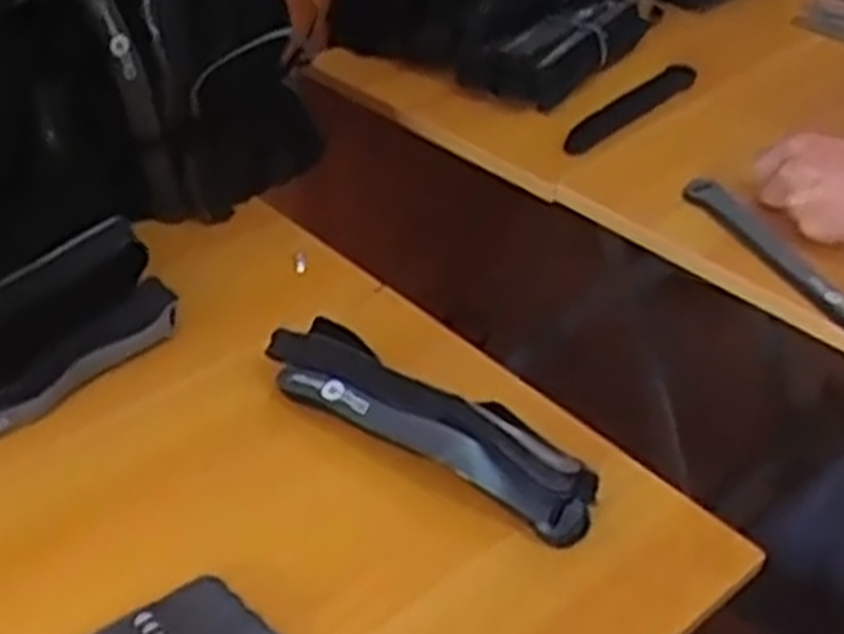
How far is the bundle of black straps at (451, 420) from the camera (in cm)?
59.2
